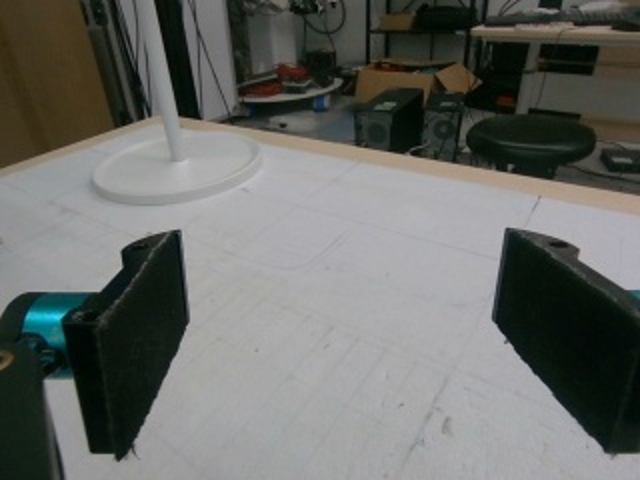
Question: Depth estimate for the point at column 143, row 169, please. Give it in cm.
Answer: 52.2 centimetres

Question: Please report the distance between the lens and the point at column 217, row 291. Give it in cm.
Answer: 33.0 centimetres

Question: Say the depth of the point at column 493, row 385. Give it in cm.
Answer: 24.9 centimetres

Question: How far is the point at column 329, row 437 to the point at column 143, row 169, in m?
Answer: 0.417 metres

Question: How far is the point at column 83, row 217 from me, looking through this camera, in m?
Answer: 0.443 metres

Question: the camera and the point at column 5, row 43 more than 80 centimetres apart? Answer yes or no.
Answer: Yes

